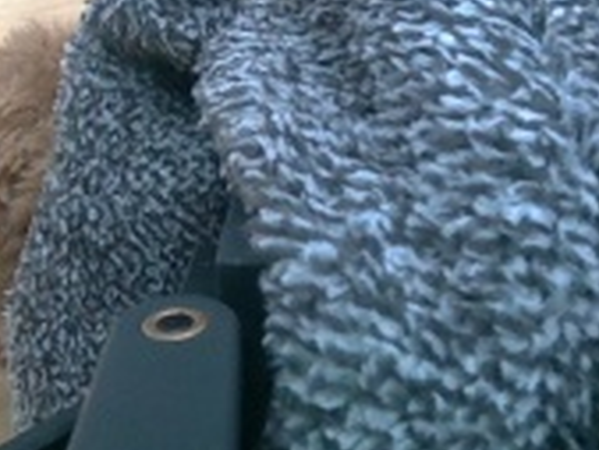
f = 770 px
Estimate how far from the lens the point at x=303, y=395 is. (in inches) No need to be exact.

3 in.

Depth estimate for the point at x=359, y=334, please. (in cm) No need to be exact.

7 cm.

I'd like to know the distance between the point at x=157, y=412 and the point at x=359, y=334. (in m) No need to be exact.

0.02 m.

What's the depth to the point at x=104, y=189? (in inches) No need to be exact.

4 in.

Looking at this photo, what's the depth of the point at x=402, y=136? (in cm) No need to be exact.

8 cm.

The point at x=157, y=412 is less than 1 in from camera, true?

No.

